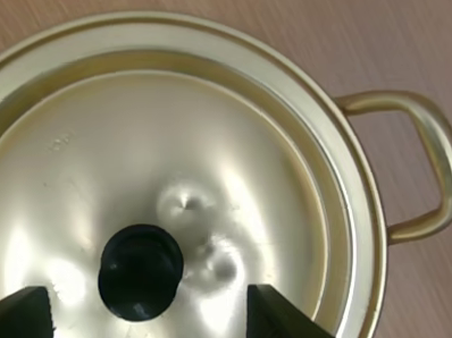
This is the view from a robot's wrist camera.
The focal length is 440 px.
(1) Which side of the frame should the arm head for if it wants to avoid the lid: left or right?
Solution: right
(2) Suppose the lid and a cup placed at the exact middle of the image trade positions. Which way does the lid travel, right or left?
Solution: right
